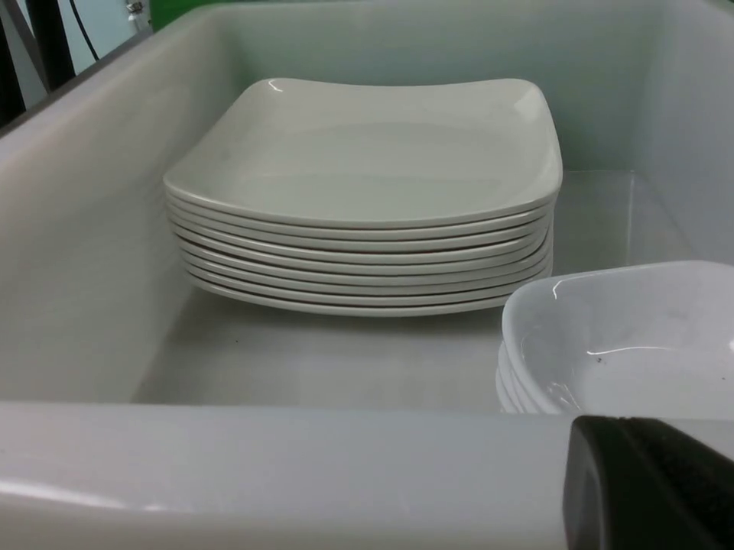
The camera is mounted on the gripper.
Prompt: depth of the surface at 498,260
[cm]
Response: 37.3 cm

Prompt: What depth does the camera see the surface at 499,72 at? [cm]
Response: 57.5 cm

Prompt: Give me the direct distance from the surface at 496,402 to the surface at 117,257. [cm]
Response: 21.5 cm

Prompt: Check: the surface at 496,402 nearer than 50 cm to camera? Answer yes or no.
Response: yes

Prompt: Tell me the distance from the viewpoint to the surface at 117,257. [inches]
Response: 14.6 in

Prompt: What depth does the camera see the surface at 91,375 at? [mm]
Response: 339 mm

